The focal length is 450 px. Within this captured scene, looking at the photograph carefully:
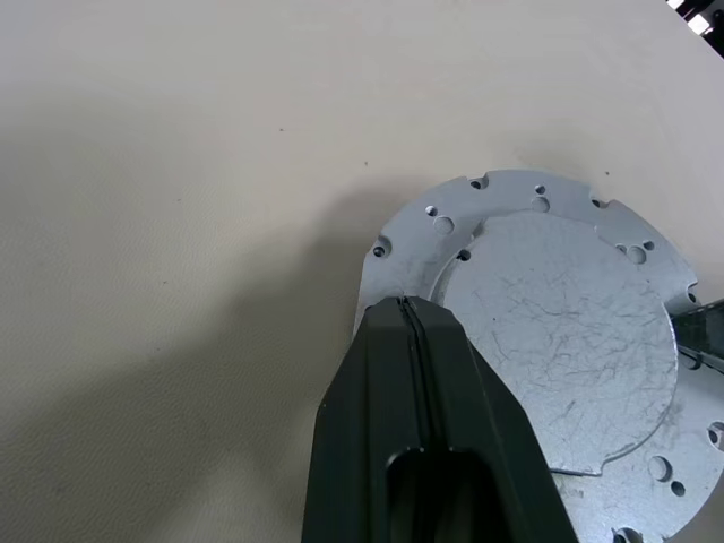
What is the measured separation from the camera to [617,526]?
8.8cm

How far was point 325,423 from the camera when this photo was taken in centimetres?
6.2

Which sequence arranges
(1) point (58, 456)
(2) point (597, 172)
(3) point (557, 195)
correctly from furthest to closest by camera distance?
(2) point (597, 172) > (3) point (557, 195) > (1) point (58, 456)

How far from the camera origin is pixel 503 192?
12.2 cm

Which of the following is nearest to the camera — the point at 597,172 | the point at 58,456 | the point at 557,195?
the point at 58,456

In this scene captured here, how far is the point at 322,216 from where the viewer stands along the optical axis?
144 mm

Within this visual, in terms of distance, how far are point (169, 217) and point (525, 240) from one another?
0.308ft

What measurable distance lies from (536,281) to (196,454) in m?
0.089

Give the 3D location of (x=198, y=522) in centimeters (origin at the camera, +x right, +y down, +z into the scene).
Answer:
(-3.6, 5.4, 9.6)

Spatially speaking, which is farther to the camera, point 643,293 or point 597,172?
point 597,172

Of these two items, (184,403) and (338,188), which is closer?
(184,403)

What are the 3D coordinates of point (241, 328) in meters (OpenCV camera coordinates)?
(-0.032, 0.015, 0.118)

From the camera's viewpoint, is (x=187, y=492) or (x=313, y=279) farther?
(x=313, y=279)

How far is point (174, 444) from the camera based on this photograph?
0.100 metres

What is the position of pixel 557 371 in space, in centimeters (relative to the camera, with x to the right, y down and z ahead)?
(4.2, 2.1, 9.6)

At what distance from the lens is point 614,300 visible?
105mm

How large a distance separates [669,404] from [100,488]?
0.123 metres

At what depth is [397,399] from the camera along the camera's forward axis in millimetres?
62

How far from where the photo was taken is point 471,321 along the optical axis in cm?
9.9

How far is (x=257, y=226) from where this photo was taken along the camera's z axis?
5.20 inches

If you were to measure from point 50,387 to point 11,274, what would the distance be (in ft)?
0.091

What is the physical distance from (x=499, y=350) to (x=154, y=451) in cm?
7.9

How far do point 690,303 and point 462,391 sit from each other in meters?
0.088
